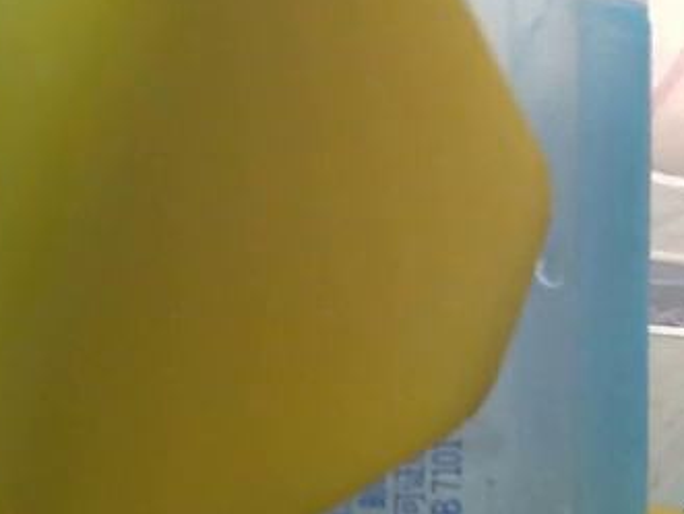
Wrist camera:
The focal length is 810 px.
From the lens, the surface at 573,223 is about 5.0 cm away.
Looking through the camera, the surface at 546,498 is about 4.8 cm away.
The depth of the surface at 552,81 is 4.9 cm.
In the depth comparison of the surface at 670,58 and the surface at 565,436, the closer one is the surface at 565,436.
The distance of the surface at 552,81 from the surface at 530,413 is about 2.0 cm.
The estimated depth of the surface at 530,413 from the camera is 4.9 cm.
